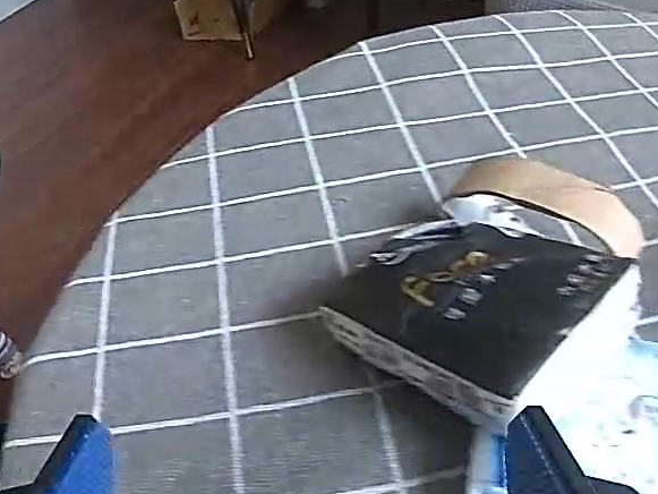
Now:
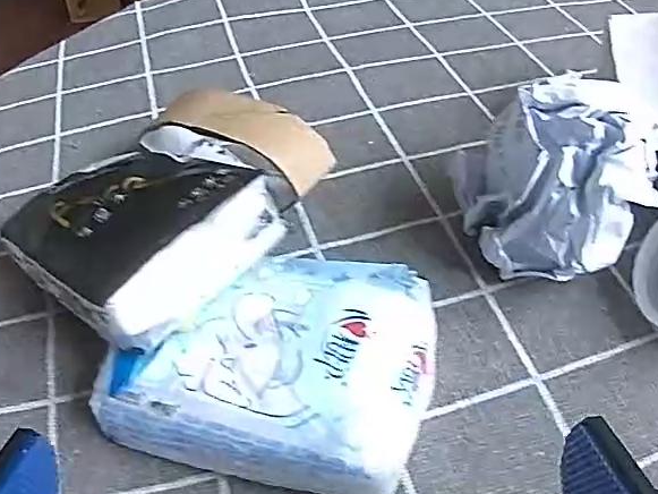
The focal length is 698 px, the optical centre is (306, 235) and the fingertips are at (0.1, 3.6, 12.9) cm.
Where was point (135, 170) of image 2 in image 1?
[473, 244]
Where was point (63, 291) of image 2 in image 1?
[438, 376]
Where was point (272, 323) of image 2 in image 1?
[643, 408]
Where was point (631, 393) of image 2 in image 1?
out of view
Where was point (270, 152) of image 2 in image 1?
[600, 231]
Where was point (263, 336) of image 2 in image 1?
[638, 422]
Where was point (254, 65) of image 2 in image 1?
[509, 123]
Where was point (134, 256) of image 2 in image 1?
[534, 346]
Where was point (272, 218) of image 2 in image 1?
[633, 304]
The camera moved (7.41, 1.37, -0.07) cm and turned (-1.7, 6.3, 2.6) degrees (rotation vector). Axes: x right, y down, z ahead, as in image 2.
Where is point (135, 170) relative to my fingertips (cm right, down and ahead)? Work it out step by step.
In image 1: (473, 244)
Lens distortion: small
Without the rotation = (473, 244) rotated by (1.7, -6.3, -2.6) degrees = (393, 218)
Shift in x = 393 − 135 = 258 px
Pixels from centre = 393 − 306 = 87 px
Depth = (focal length × move right − pixels from centre × move ahead) ÷ shift = (698 × 7.41 − 87 × (-0.07)) ÷ 258 = (5172.18 − (-6.09)) ÷ 258 = 5178.27 ÷ 258 = 20.1 cm
Right of the camera ≈ -5.1 cm
Down from the camera ≈ -1.9 cm
Offset = (right, down, depth) − fingertips = (-5.1, -1.9, 20.1) − (0.1, 3.6, 12.9) = (-5.2, -5.5, 7.2) cm
Would the fingertips close on that exact spot? no
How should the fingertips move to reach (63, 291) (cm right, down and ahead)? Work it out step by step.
In image 1: (438, 376)
Lens distortion: small
Without the rotation = (438, 376) rotated by (1.7, -6.3, -2.6) degrees = (365, 348)
Shift in x = 365 − 63 = 302 px
Pixels from centre = 365 − 306 = 59 px
Depth = (focal length × move right − pixels from centre × move ahead) ÷ shift = (698 × 7.41 − 59 × (-0.07)) ÷ 302 = (5172.18 − (-4.13)) ÷ 302 = 5176.31 ÷ 302 = 17.1 cm
Right of the camera ≈ -6.2 cm
Down from the camera ≈ 1.4 cm
Offset = (right, down, depth) − fingertips = (-6.2, 1.4, 17.1) − (0.1, 3.6, 12.9) = (-6.3, -2.2, 4.2) cm
Would the fingertips close on that exact spot? no
